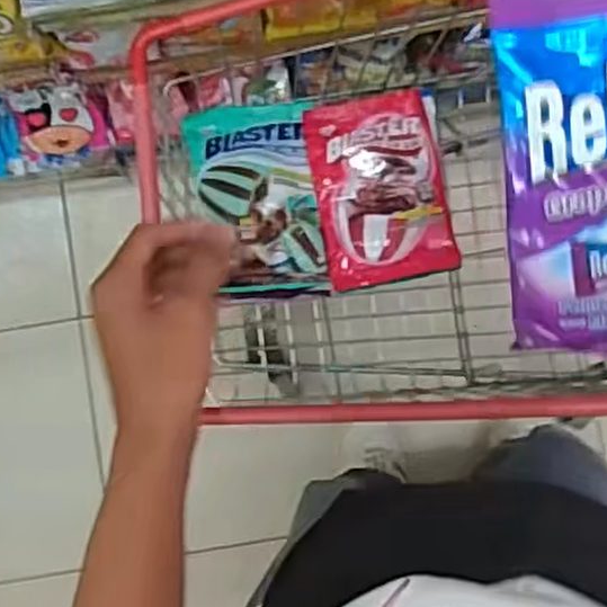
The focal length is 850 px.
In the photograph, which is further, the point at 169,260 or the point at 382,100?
the point at 382,100

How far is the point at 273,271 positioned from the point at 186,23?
29.0 centimetres

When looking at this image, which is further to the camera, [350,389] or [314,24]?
[314,24]

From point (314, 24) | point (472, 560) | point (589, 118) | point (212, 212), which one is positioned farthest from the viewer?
point (314, 24)

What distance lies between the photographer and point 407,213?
34.90 inches

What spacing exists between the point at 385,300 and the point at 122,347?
0.525 metres

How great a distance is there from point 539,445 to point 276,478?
0.424 m

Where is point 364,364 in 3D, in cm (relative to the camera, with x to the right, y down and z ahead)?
(6.6, 6.5, 92.8)

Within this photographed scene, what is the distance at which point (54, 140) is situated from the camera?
123.6 centimetres

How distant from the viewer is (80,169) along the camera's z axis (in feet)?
4.136

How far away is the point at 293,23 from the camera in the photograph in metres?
1.069

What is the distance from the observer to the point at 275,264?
0.865 metres

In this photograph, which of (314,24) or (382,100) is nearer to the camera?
(382,100)

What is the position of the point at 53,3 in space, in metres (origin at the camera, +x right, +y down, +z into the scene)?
(-0.262, -0.315, 0.891)

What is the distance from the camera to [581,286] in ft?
1.436

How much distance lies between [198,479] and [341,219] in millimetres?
396

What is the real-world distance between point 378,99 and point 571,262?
51.2cm

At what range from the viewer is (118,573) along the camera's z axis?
401 millimetres

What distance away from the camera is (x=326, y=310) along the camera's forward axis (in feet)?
3.036

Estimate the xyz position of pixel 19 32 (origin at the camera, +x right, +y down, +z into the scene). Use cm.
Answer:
(-31.0, -29.7, 93.0)

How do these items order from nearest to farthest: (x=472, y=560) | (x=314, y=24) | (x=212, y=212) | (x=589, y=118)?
(x=589, y=118) → (x=472, y=560) → (x=212, y=212) → (x=314, y=24)

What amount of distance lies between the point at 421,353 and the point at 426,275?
0.085 meters

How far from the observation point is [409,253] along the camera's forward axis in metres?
0.886
